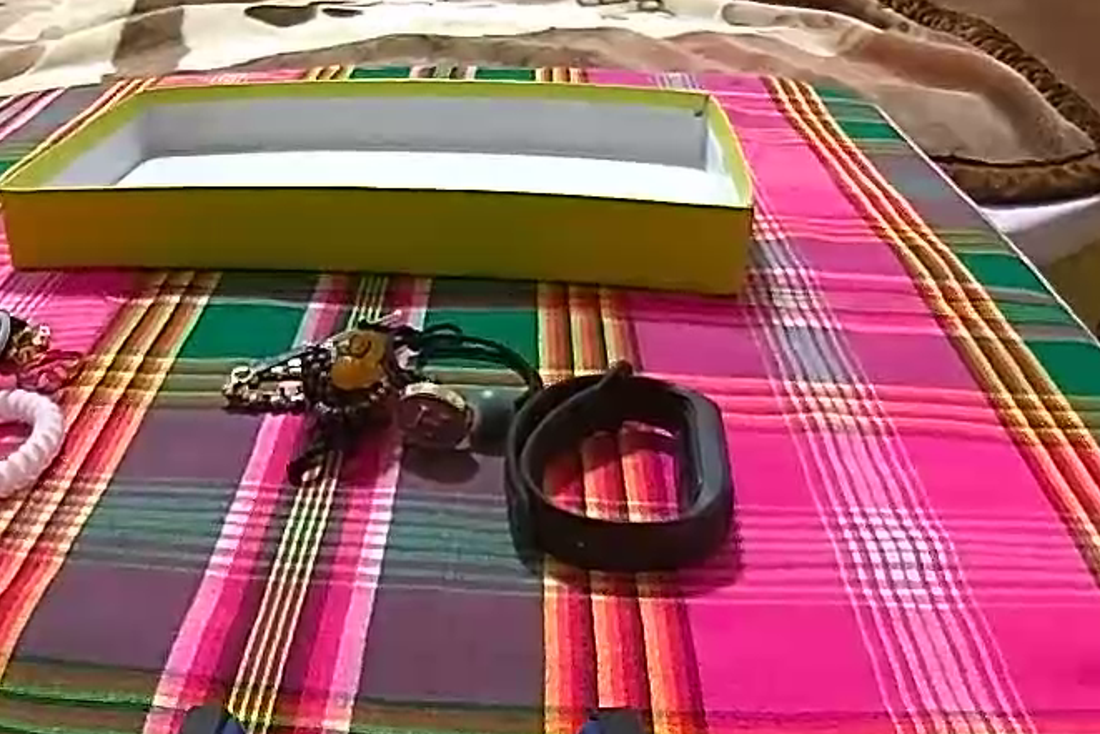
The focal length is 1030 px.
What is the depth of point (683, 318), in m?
0.326
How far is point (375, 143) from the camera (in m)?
0.473
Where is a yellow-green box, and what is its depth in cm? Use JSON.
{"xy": [127, 202], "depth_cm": 35.6}
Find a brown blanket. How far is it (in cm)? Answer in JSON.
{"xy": [1034, 52], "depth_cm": 78.4}
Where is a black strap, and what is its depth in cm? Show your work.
Position in the image: (589, 405)
Opposite edges: (506, 468), (729, 468)
Size in pixels = 729 − 506 = 223 px
Physical size ≈ 5.2 cm
Distance from the camera = focal length × physical size / size in pixels = 1030 × 5.2 / 223 = 24.0 cm
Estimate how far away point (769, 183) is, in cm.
43.0
